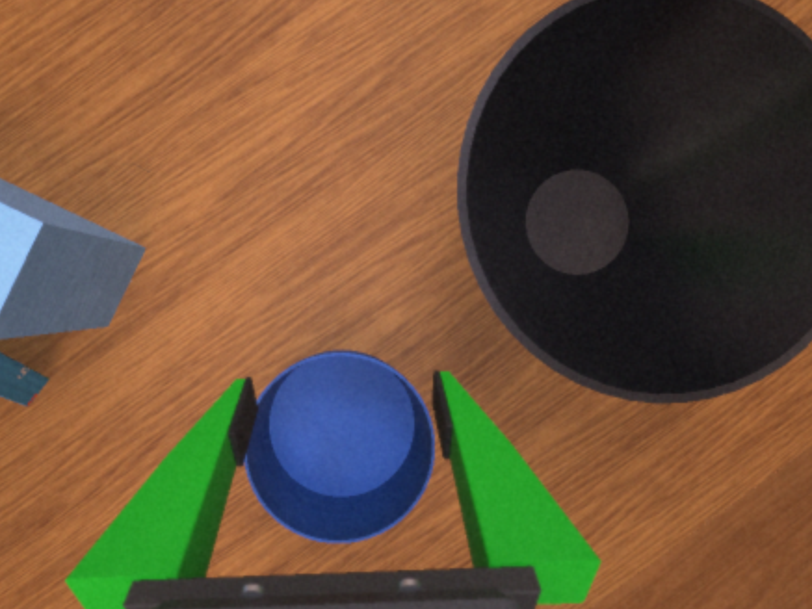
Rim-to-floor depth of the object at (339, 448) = 0.038 metres
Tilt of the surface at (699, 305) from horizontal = 54°
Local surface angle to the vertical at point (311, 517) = 4°
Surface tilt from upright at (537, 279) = 39°
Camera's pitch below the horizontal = 83°
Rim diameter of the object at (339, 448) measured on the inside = 0.085 metres
